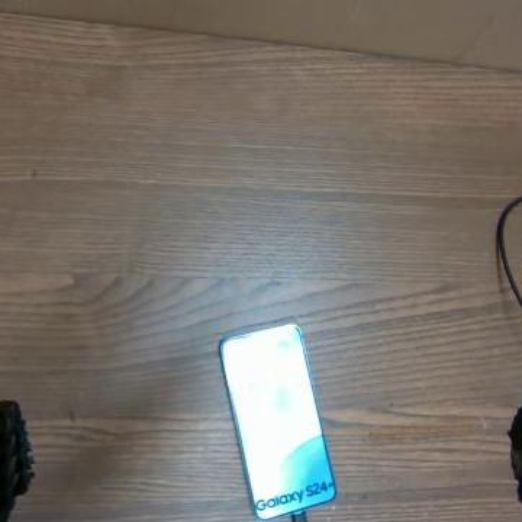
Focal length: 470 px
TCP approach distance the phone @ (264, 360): 10.7 inches.
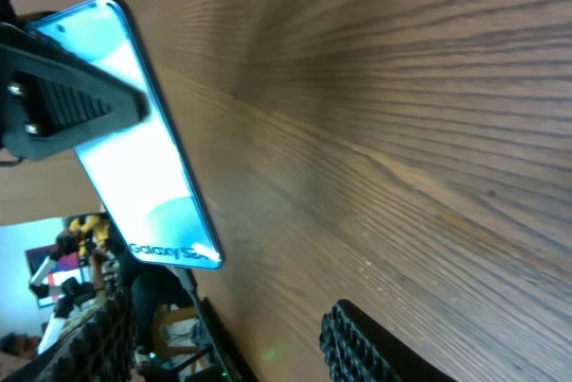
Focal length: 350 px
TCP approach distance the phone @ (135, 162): 4.2 inches.
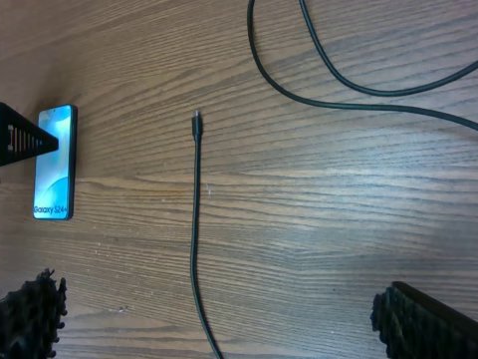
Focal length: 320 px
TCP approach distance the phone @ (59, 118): 14.5 inches.
